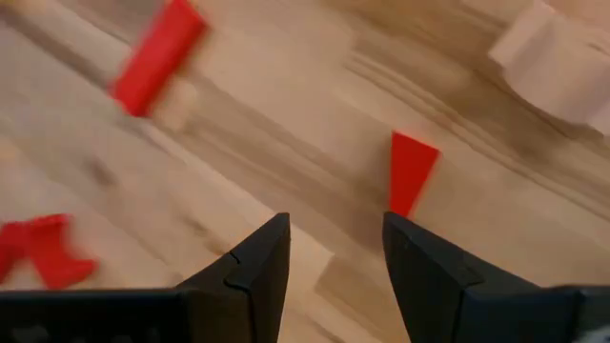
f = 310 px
- Which direction, right or left from the camera's perspective, does the red wedge travel if someone pushes it directly toward the red arch?
- left
- If you covered the half of the photo that doesn't show the red wedge, which half would stay visible, left or right?
- right
- Tapping the red arch on its left edge sends it which way, away from the centre or toward the centre of the image?
- toward the centre
- If a printer prints this photo starting from its top edge, which of the red wedge or the red arch gets printed first?
- the red wedge
- In a y-up frame laid over the photo, is the y component of the offset vector from the red wedge toward the red arch positive or negative?
- negative
